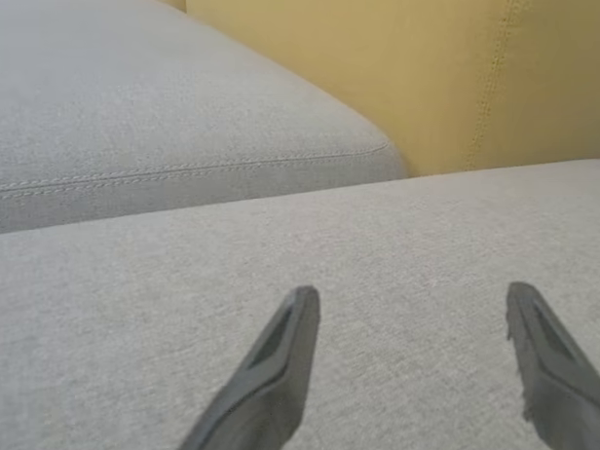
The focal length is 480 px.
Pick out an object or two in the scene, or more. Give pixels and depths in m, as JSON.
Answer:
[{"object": "yellow back cushion", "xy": [419, 15], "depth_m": 0.550}]

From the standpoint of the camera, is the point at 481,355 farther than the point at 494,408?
Yes

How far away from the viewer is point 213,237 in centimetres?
25.1

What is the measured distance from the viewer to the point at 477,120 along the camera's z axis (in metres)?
0.518

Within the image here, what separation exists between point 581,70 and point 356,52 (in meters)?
0.301

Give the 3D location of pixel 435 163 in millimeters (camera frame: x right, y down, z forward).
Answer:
(165, -77, 568)

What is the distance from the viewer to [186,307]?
7.59 inches

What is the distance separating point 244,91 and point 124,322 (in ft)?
1.353

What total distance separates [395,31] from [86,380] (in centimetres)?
54.9

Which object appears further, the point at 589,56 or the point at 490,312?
the point at 589,56

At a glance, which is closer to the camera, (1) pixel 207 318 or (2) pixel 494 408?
(2) pixel 494 408

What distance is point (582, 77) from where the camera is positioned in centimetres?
51.0

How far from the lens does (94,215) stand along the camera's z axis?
401 mm

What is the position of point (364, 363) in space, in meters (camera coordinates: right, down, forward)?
(0.022, 0.048, 0.162)

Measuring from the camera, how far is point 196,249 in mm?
238

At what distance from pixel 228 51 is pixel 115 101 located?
315 millimetres

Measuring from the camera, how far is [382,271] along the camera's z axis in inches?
8.49

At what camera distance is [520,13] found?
45.9 centimetres
